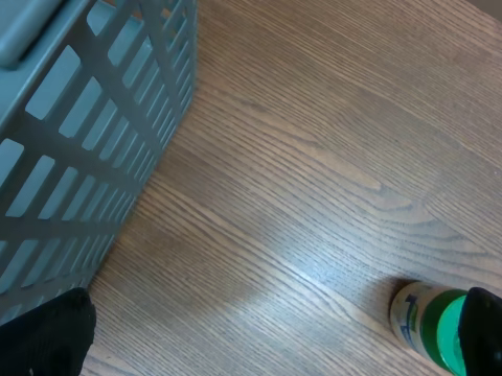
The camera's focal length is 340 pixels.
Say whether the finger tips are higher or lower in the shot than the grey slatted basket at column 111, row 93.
lower
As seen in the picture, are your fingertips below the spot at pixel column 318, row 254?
yes
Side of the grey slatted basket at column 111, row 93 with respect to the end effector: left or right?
left
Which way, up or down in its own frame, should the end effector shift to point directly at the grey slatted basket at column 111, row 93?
up
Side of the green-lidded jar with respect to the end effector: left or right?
right
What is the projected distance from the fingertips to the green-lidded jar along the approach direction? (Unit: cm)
about 13.7 centimeters
